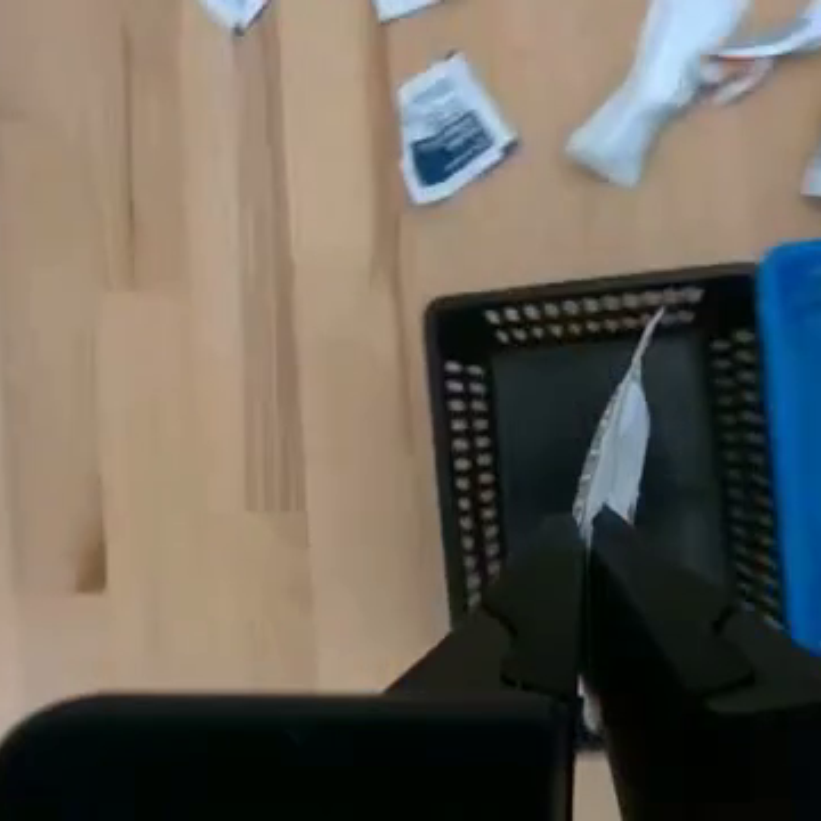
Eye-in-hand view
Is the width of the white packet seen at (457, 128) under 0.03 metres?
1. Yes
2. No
2
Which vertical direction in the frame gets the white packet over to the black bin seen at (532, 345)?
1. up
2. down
2
